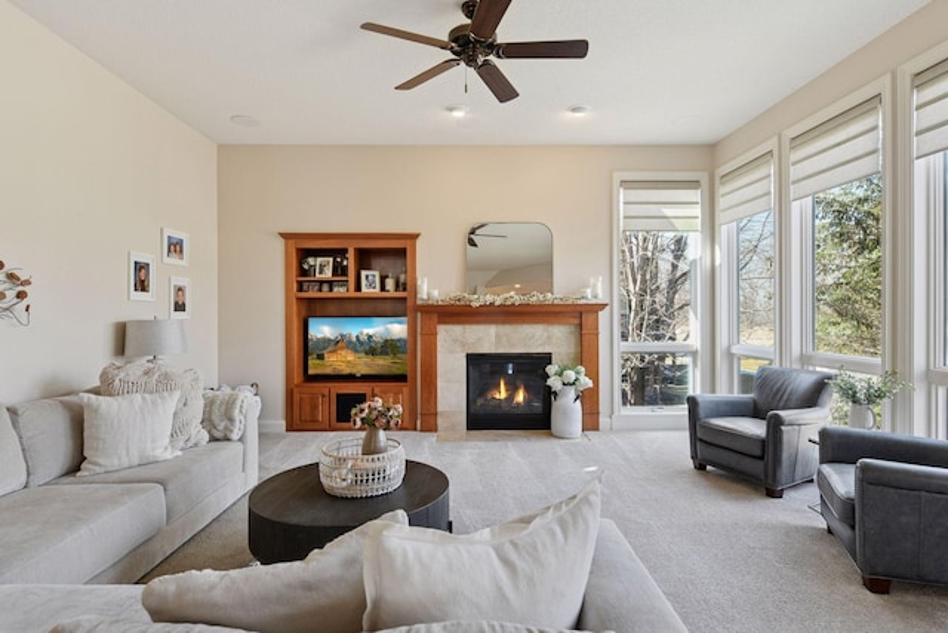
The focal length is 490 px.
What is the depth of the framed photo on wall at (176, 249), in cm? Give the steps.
Endpoints: (174, 230), (174, 264)
True span: about 32.2 cm
Span in the image = 264 - 230 = 34 px
Depth = focal length * true span / span in the image = 490 * 32.2 / 34 = 464.1 cm
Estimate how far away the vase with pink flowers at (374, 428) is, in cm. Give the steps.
Endpoints: (375, 396), (375, 455)
True span: about 29.9 cm
Span in the image = 455 - 396 = 59 px
Depth = focal length * true span / span in the image = 490 * 29.9 / 59 = 248.3 cm
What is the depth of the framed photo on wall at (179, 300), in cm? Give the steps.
Endpoints: (180, 277), (179, 318)
True span: about 39.2 cm
Span in the image = sqrt((180 - 179)^2 + (318 - 277)^2) = 41 px
Depth = focal length * true span / span in the image = 490 * 39.2 / 41 = 468.5 cm
